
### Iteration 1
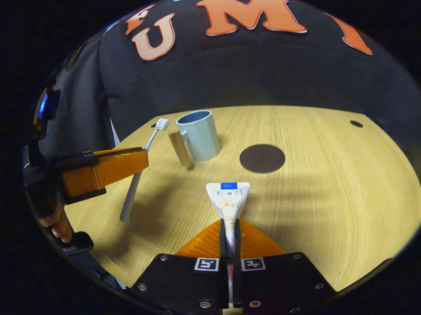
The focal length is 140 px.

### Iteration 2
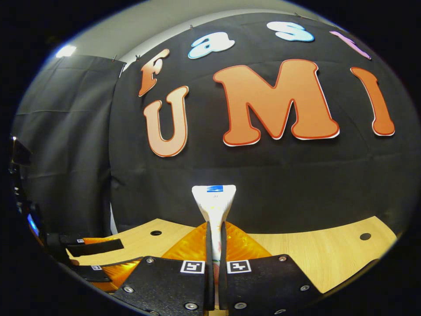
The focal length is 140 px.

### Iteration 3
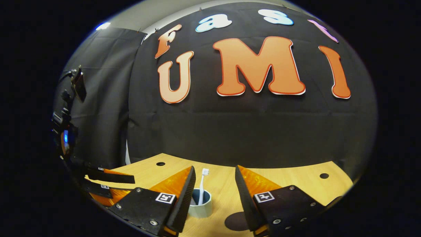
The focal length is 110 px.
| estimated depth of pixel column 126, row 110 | 65.5 cm |
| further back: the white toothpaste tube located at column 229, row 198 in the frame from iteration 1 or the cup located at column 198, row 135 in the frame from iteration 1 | the cup |
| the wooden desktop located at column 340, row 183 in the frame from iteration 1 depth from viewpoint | 16.3 cm |
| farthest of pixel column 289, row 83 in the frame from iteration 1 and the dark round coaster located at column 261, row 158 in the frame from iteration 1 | pixel column 289, row 83 in the frame from iteration 1 |
